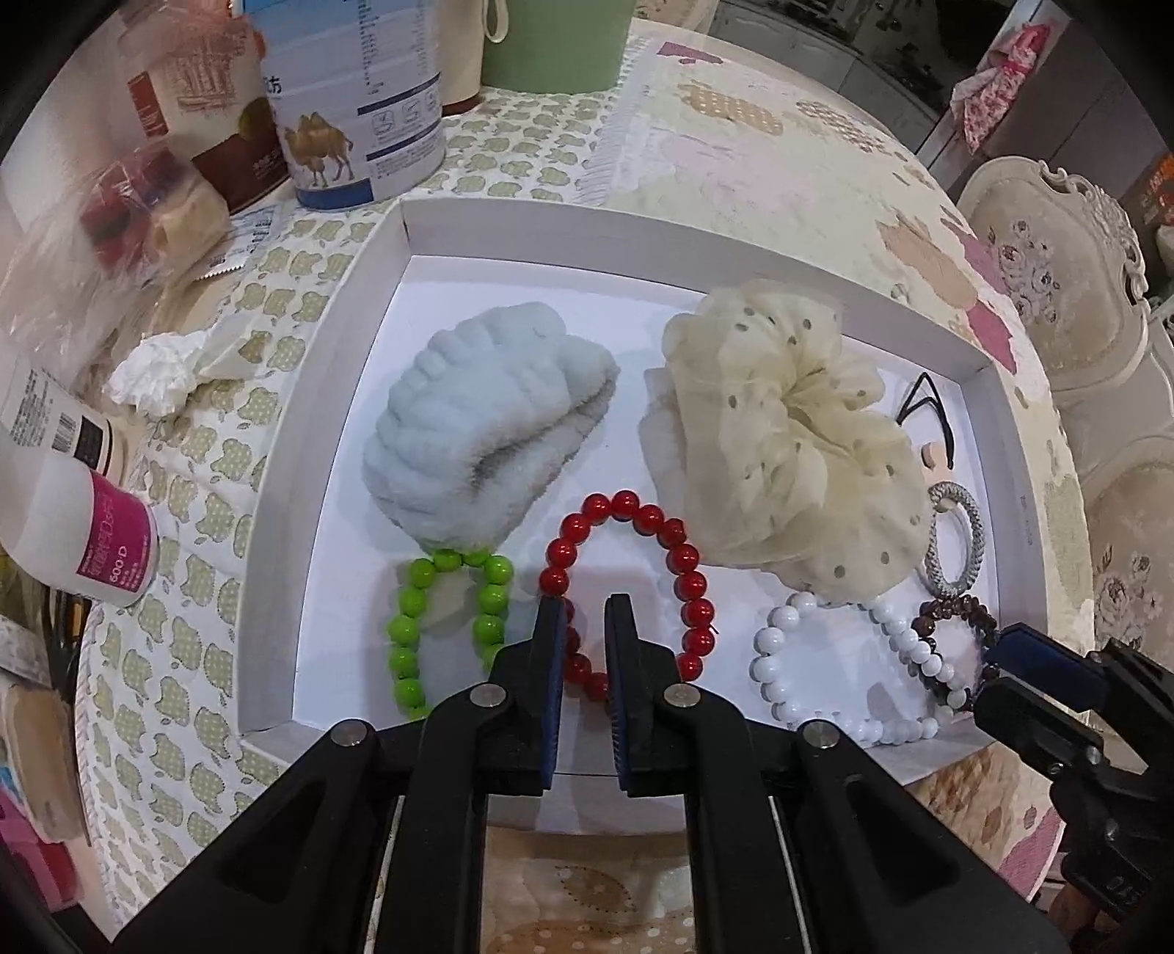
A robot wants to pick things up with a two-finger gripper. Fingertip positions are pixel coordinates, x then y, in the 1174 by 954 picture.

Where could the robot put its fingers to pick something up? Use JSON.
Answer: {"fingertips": [[375, 412], [607, 448]]}

